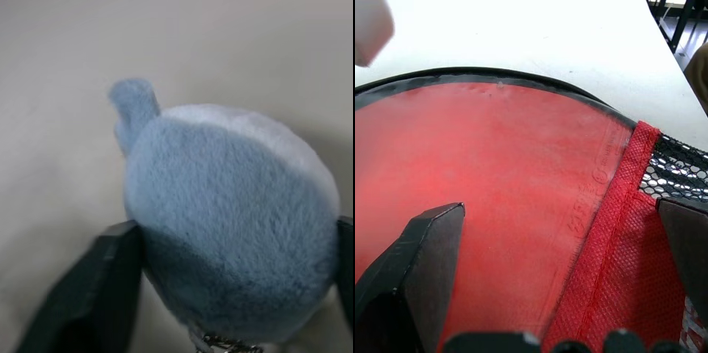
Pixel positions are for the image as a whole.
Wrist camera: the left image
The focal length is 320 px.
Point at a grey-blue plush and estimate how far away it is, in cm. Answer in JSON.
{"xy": [230, 217], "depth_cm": 8.1}
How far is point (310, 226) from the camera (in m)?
0.080
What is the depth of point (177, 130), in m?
0.092
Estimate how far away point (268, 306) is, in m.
0.082
